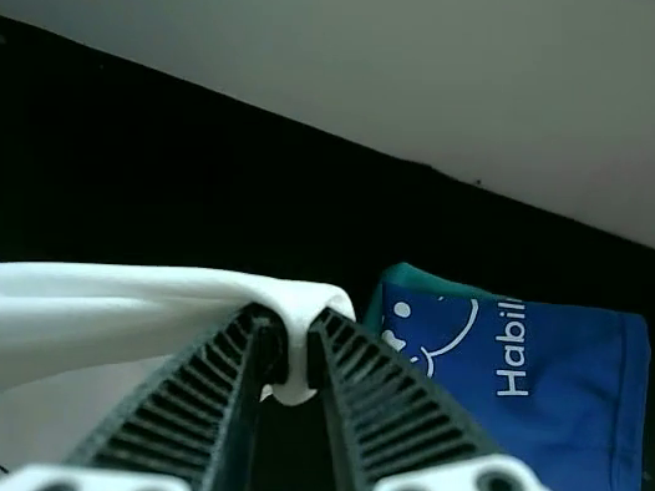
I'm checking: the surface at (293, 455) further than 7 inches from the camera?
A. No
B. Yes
B
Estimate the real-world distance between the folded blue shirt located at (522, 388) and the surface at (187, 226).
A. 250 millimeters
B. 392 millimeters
A
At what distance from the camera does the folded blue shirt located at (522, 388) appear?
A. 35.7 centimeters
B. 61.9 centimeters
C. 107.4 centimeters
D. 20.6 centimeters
A
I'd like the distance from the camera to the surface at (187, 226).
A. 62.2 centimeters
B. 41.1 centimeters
B
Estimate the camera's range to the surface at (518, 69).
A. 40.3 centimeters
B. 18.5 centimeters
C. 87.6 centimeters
A
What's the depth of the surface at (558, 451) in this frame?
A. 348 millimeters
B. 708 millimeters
A
